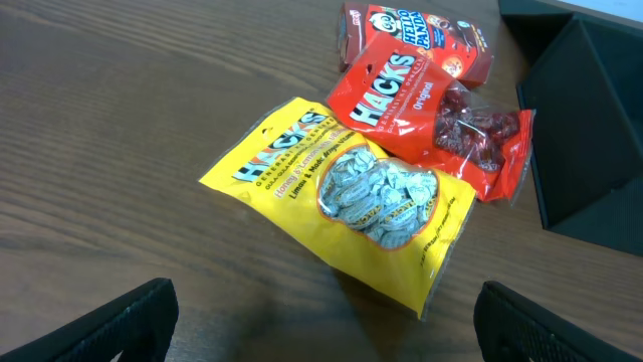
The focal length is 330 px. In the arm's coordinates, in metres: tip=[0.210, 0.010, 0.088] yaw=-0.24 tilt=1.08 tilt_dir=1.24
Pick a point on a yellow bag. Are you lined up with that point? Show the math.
Yellow bag: pixel (374, 211)
Going straight down, the gripper lands at: (291, 349)
Error right in the image ≈ 0.040 m
Error up in the image ≈ 0.067 m
Image right, in the arm's axes = (cos(yaw), sin(yaw)) = (cos(-0.24), sin(-0.24)) = (0.971, -0.238)
Image up, in the arm's axes = (-sin(yaw), cos(yaw)) = (0.238, 0.971)
Move = error right × image right + error up × image up = 0.040 × (0.971, -0.238) + 0.067 × (0.238, 0.971) = (0.055, 0.056) m
Goal = tip + move = (0.210, 0.010) + (0.055, 0.056) = (0.265, 0.066) m
Length of the move = √(0.055² + 0.056²) = 0.078 m
Lined up (within 0.02 m)? 0.078 ≥ 0.02, so no
